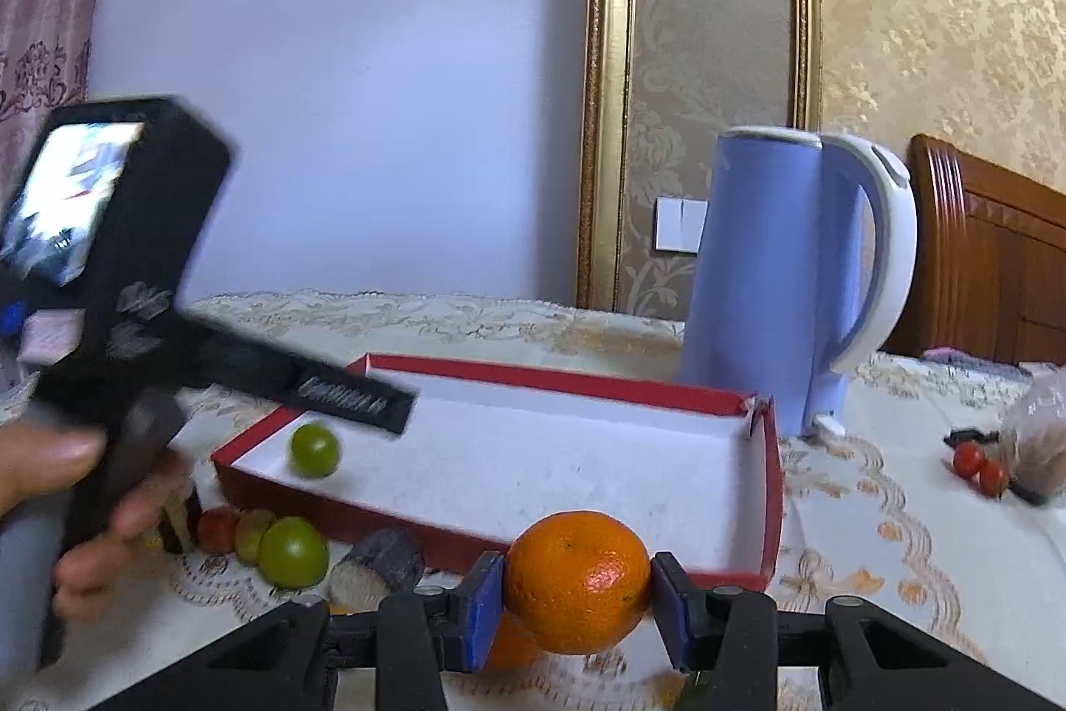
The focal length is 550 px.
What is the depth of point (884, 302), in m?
0.315
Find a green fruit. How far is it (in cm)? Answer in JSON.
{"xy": [294, 554], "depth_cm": 23.2}
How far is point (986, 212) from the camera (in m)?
0.811
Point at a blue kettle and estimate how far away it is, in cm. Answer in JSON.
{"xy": [782, 325], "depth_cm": 37.9}
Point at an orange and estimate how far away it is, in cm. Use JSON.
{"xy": [576, 571], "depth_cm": 12.7}
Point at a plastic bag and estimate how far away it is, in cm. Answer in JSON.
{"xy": [1044, 441], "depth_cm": 29.7}
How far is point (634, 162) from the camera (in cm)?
84.4
